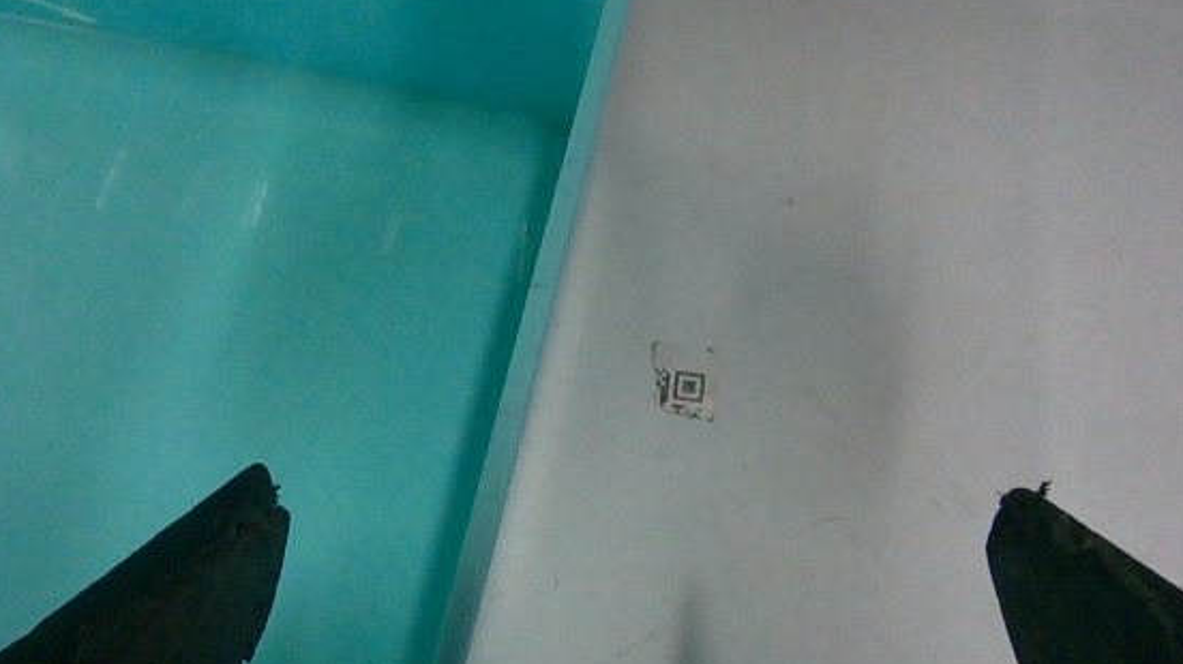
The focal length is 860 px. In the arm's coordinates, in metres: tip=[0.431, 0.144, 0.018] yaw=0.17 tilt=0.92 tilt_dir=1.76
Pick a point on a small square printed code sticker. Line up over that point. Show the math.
Small square printed code sticker: at (684, 386)
Where the gripper would land: (608, 577)
Gap right in the picture ≈ 0.020 m
Gap up in the picture ≈ 0.047 m
Picture right, in the arm's axes = (cos(yaw), sin(yaw)) = (cos(0.17), sin(0.17)) = (0.986, 0.169)
Picture up, in the arm's axes = (-sin(yaw), cos(yaw)) = (-0.169, 0.986)
Move = gap right × picture right + gap up × picture up = 0.020 × (0.986, 0.169) + 0.047 × (-0.169, 0.986) = (0.012, 0.050) m
Target = tip + move = (0.431, 0.144) + (0.012, 0.050) = (0.443, 0.194) m
Length of the move = √(0.012² + 0.050²) = 0.051 m
Lined up before the move (within 0.02 m)? 0.051 ≥ 0.02, so no
